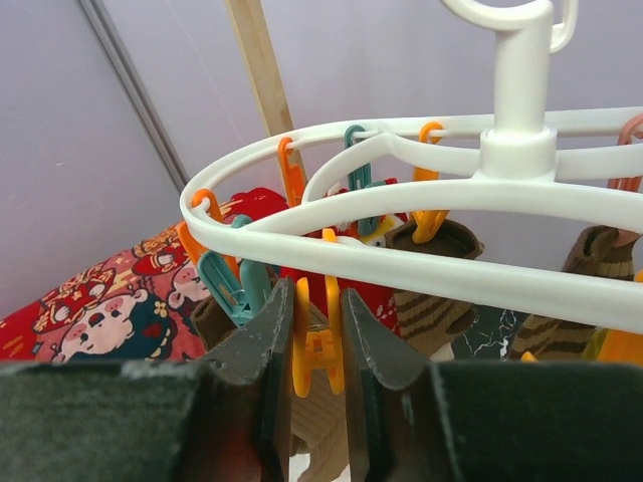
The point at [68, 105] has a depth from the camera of 0.688 m.
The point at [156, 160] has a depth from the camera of 0.857 m.
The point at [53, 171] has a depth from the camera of 0.696 m.
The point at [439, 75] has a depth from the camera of 0.447 m.
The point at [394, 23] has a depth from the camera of 0.436 m.
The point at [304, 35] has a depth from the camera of 0.504 m.
